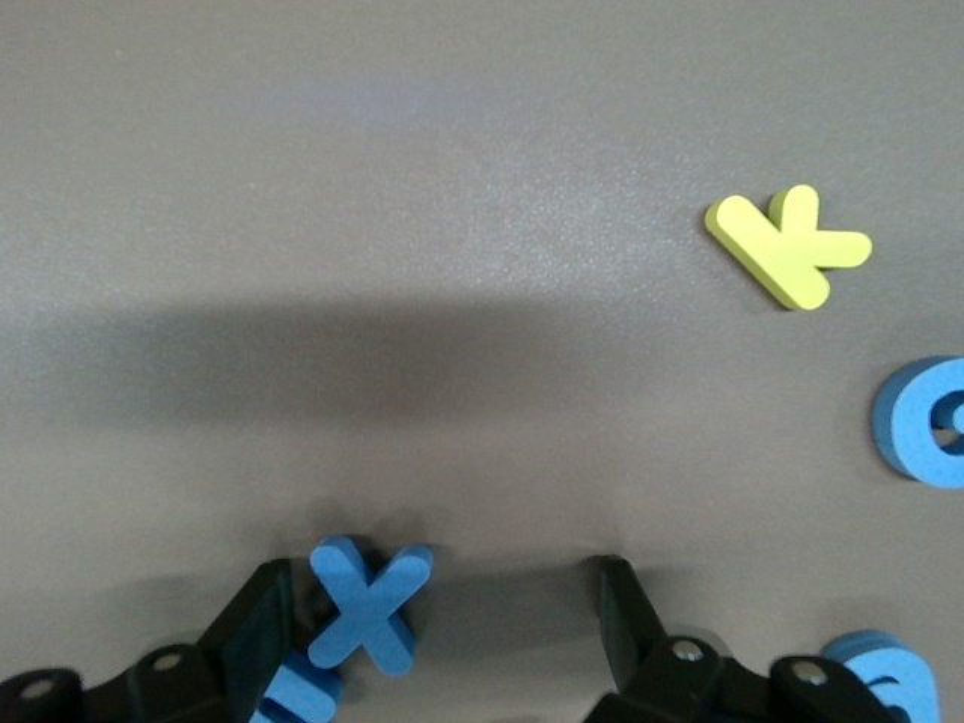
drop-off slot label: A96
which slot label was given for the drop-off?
The drop-off slot label is A96.
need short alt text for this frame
Gripper over scattered letters on a grey surface
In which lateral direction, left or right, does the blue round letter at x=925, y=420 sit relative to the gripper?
right
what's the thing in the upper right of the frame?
a yellow letter K
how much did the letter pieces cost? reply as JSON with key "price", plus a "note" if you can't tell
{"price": null, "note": "can't tell the price from the photo"}
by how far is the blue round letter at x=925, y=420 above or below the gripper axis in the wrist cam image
5 centimetres up
